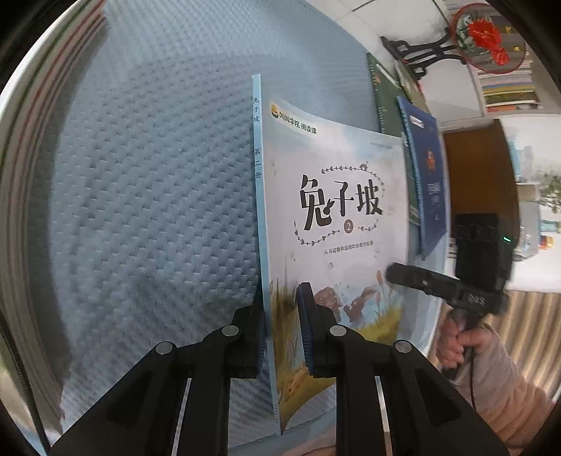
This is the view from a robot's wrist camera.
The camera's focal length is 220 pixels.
* **the spot at column 317, row 71-the spot at column 152, row 180 closer to camera:** The spot at column 152, row 180
* **the spot at column 196, row 312 distance from viewpoint:** 10.3 centimetres
* **deeper of the spot at column 263, row 399 and the spot at column 97, row 189:** The spot at column 263, row 399
* **the spot at column 174, row 321 depth value:** 9.6 centimetres
* **range to the spot at column 291, row 179:** 13.2 centimetres
* **est. distance the spot at column 174, row 321 to the spot at column 97, row 189:** 7.7 centimetres
* **the spot at column 152, row 180 ↔ the spot at column 317, row 71 distance:** 16.3 centimetres
